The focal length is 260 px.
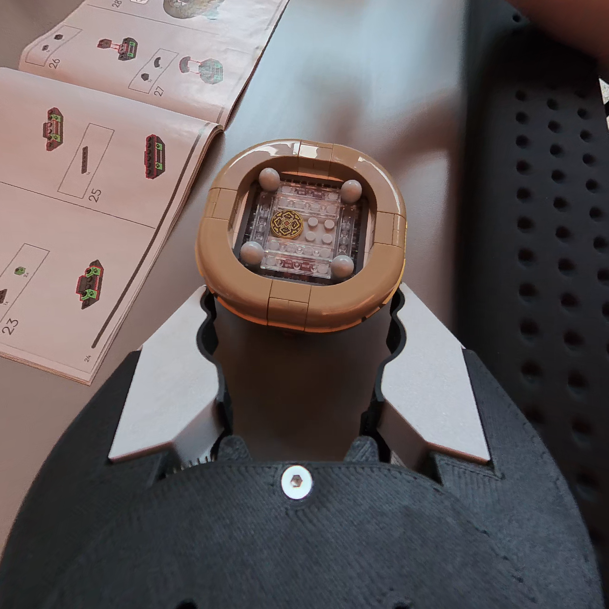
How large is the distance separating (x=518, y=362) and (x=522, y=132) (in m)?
0.157

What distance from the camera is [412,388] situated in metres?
0.073

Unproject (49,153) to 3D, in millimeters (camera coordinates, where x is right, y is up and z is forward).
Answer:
(-178, 106, 178)

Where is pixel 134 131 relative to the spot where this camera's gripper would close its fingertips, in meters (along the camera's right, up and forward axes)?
(-0.120, 0.109, 0.029)

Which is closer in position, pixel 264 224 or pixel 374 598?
pixel 374 598

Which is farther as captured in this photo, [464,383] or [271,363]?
[271,363]

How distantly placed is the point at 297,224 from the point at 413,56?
231mm

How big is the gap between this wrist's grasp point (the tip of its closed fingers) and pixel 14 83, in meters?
0.260

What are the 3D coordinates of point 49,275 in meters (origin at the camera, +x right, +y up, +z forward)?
(-0.158, 0.018, 0.158)

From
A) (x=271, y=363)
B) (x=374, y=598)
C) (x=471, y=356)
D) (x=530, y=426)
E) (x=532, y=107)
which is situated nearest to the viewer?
(x=374, y=598)

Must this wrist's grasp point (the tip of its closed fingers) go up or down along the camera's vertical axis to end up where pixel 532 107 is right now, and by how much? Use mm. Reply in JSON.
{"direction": "up", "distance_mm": 125}

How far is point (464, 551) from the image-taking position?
0.042 metres

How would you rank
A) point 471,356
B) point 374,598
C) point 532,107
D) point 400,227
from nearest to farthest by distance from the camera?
point 374,598
point 471,356
point 400,227
point 532,107

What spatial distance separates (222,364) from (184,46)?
0.273 m

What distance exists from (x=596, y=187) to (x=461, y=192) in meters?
0.079

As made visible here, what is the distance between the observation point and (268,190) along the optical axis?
127 mm

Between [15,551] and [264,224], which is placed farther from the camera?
[264,224]

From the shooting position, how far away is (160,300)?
0.511 feet

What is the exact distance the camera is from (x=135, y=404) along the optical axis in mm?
70

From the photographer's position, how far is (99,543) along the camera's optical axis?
0.140 ft

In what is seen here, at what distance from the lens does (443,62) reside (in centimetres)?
22.4

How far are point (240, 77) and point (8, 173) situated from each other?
0.183 meters

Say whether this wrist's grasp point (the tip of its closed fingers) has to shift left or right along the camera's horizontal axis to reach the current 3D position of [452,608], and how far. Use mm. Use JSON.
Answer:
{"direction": "right", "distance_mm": 22}

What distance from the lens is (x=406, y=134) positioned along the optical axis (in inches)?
7.85

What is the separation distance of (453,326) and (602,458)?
0.083 meters

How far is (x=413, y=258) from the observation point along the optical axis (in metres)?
0.169

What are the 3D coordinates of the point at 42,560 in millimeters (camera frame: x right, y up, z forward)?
(-45, -44, 44)
